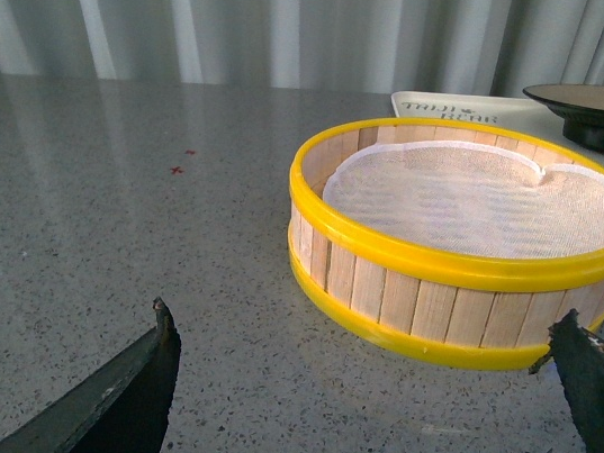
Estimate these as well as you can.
- Which object has the greater depth, the point at (129, 72) or the point at (5, 340)?
= point at (129, 72)
- Which object has the greater depth, the point at (7, 428) or the point at (243, 156)?
= point at (243, 156)
- Which object has the greater depth, the point at (147, 141) or the point at (412, 450)?
= point at (147, 141)
- How far from the camera would you say the point at (207, 24) is (centimeters)? Round it. Just the number.
= 69
- Work out how far the point at (412, 450) is from the point at (243, 156). Report lengths in centimeters. Round it. Just the number.
= 35
